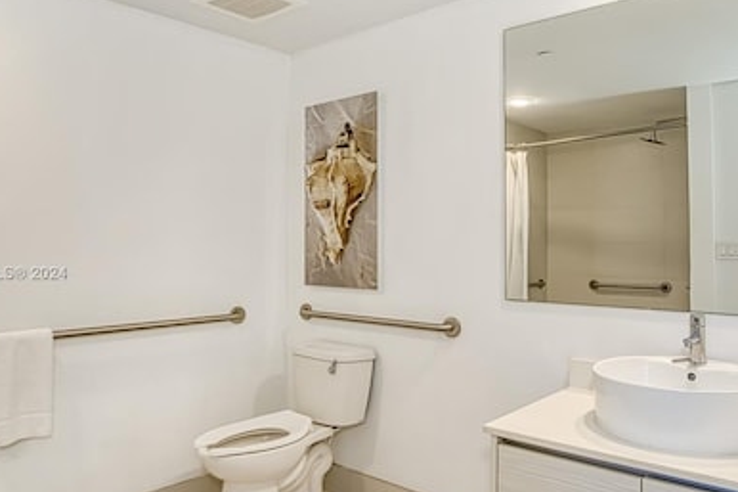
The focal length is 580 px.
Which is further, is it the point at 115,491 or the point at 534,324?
the point at 115,491

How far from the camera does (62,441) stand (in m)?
2.32

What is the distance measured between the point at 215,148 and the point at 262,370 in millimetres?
1081

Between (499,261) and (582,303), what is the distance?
1.18 feet

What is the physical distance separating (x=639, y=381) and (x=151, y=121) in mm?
2158

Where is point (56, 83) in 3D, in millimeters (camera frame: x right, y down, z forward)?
(-1147, -598, 2350)

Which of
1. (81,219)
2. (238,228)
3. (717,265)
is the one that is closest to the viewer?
(717,265)

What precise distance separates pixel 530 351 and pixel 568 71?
99 cm

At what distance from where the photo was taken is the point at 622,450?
132cm

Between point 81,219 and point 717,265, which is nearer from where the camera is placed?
point 717,265

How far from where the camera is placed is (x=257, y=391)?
2894 millimetres

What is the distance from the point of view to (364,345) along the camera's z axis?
2.64 metres

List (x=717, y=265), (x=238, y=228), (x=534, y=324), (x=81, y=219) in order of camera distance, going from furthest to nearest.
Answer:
(x=238, y=228) > (x=81, y=219) > (x=534, y=324) > (x=717, y=265)

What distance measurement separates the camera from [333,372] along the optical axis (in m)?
2.49

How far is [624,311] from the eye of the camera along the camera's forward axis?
1818 millimetres

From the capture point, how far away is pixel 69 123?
238 centimetres

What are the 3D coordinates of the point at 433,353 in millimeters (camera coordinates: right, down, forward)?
(269, 442, 2356)

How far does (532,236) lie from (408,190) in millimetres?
626

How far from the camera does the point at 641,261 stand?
180 centimetres

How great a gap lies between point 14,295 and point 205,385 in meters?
0.85

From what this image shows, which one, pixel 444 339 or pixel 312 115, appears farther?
pixel 312 115

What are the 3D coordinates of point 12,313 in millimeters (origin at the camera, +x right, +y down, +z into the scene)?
(-1254, 245, 2223)

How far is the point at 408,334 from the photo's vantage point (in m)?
2.45
